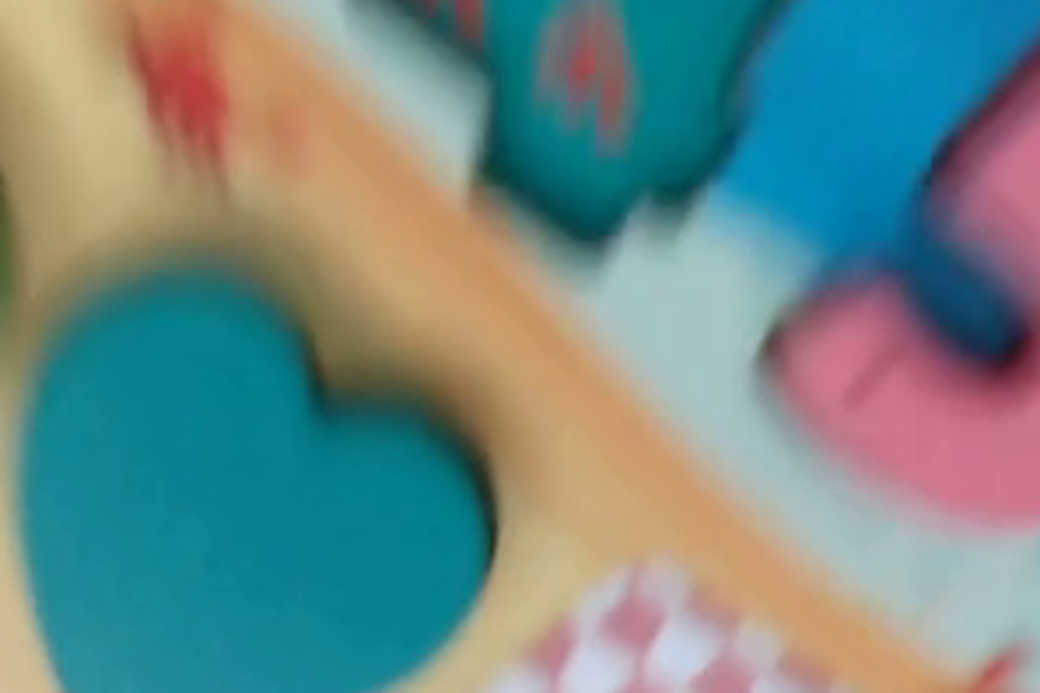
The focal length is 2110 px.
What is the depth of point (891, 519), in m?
0.167
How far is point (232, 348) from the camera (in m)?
0.160
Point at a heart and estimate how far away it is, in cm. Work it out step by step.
Position in the image: (236, 495)
Edges: (22, 498), (488, 498)
Size in pixels = 488 - 22 = 466 px
Physical size ≈ 3.6 cm
Depth = focal length × physical size / size in pixels = 2110 × 3.6 / 466 = 16.3 cm
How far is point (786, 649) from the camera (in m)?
0.171
